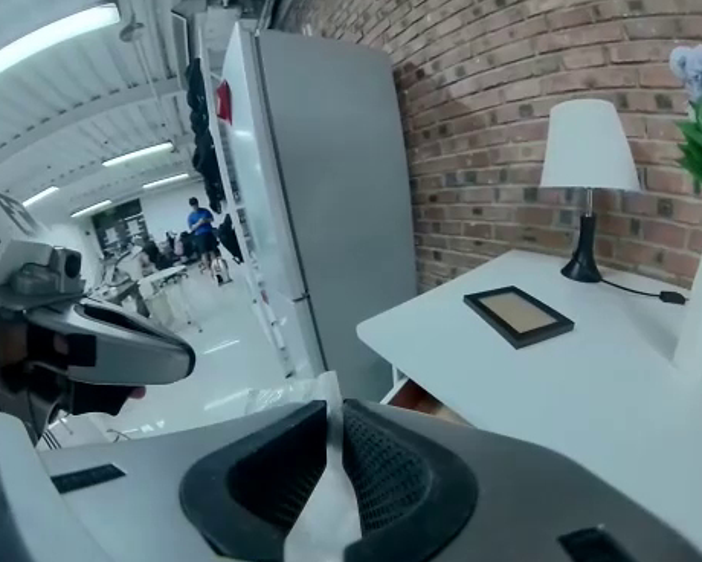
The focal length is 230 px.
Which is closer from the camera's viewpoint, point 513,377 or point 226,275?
point 513,377

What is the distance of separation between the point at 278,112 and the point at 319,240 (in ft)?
1.27

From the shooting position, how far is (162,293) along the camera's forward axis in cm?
228.1

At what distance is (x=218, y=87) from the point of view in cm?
59.3

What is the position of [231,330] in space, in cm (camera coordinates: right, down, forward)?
(-114.4, 47.3, 202.2)

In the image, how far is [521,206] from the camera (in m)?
0.59

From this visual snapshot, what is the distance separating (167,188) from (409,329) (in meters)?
4.75

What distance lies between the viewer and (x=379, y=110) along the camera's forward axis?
703 mm

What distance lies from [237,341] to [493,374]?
6.561ft

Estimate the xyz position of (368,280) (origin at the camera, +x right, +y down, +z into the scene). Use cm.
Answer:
(6.4, -0.3, 83.4)

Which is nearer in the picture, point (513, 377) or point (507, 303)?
point (513, 377)

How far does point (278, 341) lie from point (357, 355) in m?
0.59

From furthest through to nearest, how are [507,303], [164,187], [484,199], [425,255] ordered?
[164,187], [425,255], [484,199], [507,303]

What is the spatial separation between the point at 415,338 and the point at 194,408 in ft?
4.92

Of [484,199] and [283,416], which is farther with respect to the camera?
[484,199]

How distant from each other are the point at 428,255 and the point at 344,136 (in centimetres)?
58.3

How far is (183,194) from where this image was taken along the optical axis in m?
3.47

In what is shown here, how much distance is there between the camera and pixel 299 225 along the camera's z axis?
25.53 inches

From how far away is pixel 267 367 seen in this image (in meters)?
1.47

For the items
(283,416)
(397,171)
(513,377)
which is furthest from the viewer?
(397,171)

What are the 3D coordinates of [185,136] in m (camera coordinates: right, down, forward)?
(-2.782, -2.478, 3.029)

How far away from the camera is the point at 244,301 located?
2651 millimetres

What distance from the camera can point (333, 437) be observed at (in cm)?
10.1
